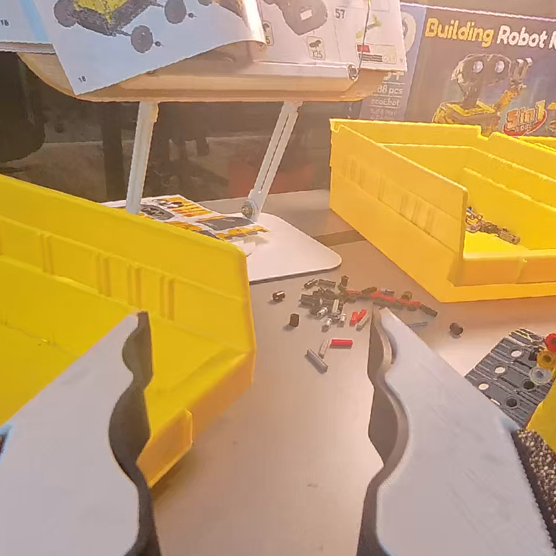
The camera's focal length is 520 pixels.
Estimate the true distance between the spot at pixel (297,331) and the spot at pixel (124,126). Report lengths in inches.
78.6

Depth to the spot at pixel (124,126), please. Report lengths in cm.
219.7

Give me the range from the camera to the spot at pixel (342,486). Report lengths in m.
0.259

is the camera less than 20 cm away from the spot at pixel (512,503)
Yes.

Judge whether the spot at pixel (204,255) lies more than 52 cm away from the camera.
No.

